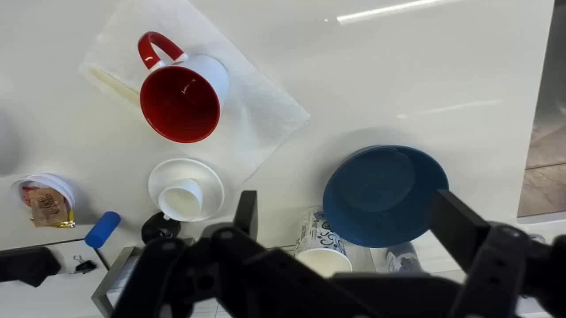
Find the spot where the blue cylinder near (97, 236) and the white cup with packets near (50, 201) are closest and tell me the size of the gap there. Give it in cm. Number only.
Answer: 3.4
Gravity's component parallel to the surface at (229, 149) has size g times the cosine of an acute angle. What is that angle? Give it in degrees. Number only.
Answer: 90
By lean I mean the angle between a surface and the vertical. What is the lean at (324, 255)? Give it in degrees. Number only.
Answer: 89
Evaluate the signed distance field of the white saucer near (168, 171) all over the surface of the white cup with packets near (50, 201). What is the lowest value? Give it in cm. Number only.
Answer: 12.7
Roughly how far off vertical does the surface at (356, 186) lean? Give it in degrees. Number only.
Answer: 88
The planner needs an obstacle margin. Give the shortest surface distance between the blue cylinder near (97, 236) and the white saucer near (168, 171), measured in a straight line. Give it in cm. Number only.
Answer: 9.3
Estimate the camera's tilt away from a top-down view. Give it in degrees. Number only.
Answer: 28
